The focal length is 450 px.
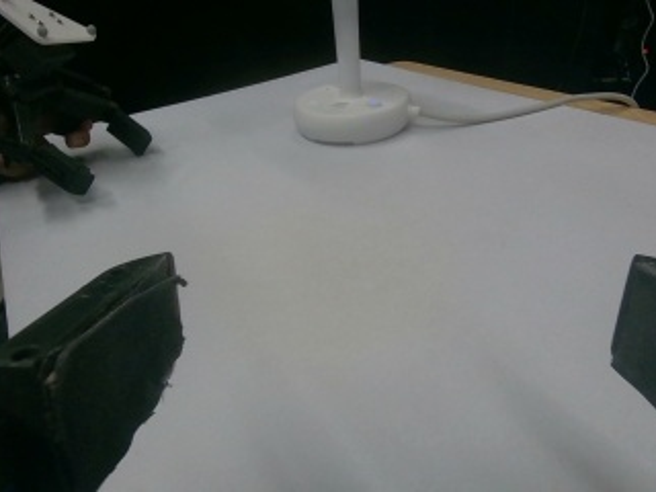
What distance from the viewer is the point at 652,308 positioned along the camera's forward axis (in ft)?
0.251

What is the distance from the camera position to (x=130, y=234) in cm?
31.8

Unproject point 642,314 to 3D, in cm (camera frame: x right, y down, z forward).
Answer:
(5.8, 1.3, 7.9)

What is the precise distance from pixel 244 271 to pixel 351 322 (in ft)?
0.262

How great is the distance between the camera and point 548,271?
0.788 ft

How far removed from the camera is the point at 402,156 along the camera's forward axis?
38.0 centimetres

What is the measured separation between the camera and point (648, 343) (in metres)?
0.078

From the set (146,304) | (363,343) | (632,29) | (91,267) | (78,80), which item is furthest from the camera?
(632,29)

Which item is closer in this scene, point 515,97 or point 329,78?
point 515,97

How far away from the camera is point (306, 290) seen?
249 mm

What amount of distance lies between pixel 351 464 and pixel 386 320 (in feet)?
0.249

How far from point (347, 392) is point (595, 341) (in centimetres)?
11.6

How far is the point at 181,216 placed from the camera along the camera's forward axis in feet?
1.093

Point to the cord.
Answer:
(523,111)

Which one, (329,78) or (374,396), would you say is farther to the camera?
(329,78)

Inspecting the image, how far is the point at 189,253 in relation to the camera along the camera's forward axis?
293 millimetres

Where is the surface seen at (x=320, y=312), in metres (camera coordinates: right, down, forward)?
(-0.003, 0.035, 0.233)

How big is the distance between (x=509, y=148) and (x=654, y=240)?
15.1 centimetres
